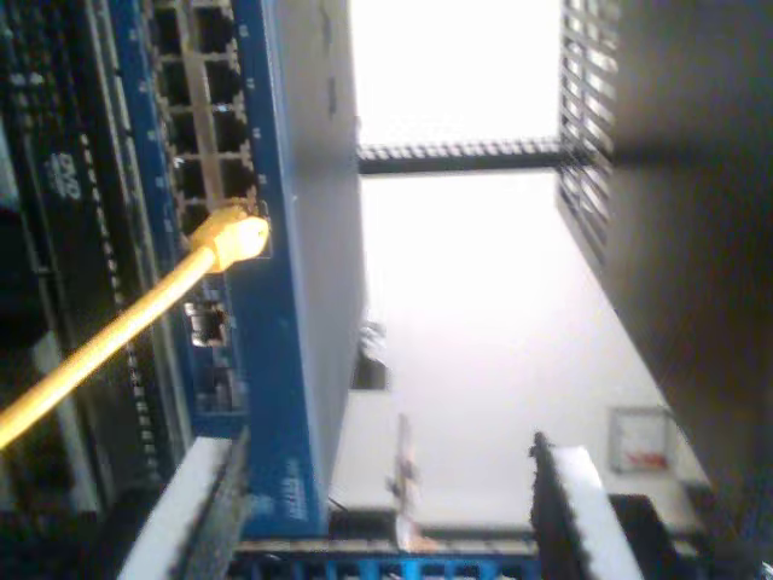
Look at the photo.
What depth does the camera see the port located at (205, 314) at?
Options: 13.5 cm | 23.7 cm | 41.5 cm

23.7 cm

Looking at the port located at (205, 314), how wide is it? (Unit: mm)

11 mm

